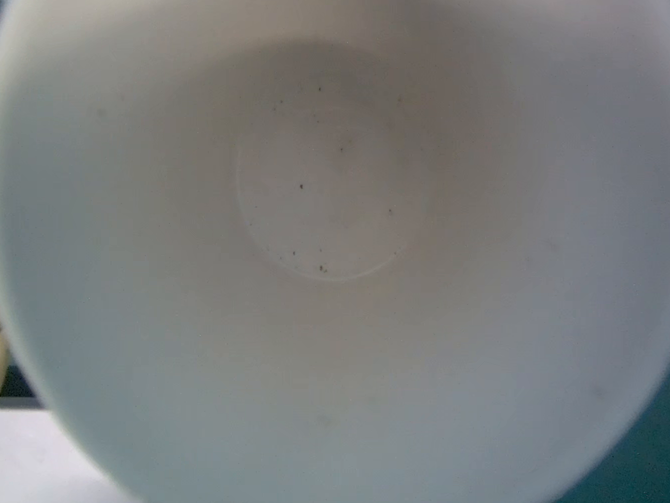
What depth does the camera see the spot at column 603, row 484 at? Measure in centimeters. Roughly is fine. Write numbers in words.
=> nineteen centimetres
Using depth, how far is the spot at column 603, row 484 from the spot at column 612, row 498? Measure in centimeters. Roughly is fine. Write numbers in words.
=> one centimetre
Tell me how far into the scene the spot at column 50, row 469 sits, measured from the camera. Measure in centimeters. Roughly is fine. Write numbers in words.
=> nineteen centimetres
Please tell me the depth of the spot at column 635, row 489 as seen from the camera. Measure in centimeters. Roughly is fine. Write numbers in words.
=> nineteen centimetres
